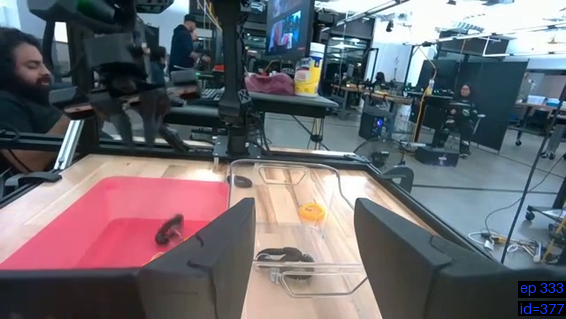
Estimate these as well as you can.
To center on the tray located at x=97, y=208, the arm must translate left.
